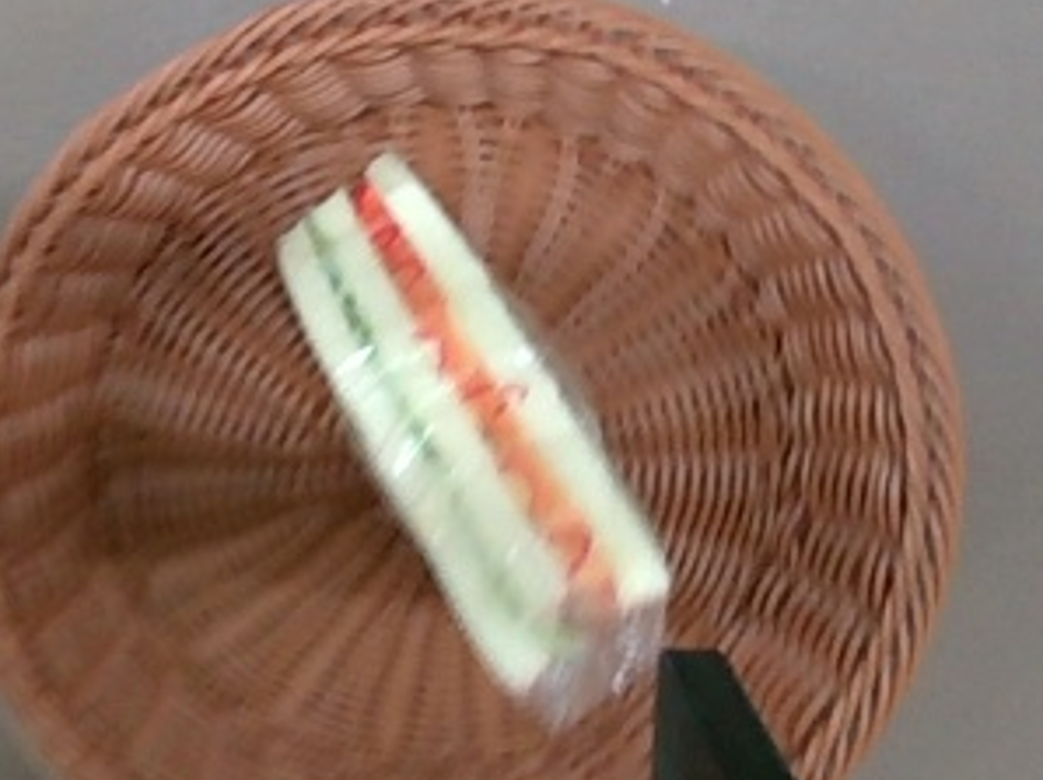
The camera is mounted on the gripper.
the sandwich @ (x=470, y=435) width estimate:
5 cm.
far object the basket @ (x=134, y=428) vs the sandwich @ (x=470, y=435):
The basket.
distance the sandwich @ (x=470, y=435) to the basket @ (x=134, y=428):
13 cm.
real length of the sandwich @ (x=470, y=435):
16 cm.
